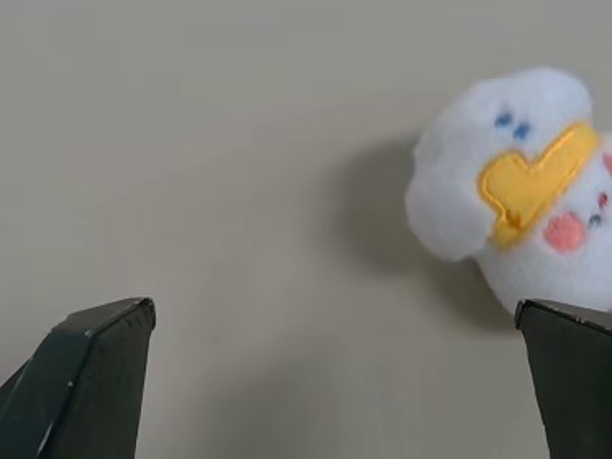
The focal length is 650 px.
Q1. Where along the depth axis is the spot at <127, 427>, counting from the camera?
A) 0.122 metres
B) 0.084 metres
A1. B)

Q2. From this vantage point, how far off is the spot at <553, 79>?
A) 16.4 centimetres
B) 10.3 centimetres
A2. A)

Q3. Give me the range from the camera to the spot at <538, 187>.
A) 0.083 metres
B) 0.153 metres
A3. B)

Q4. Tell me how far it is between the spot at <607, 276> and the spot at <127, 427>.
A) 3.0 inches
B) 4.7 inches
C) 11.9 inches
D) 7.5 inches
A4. B)

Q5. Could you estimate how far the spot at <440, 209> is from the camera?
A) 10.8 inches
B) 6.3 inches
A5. B)

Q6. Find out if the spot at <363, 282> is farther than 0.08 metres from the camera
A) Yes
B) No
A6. A)

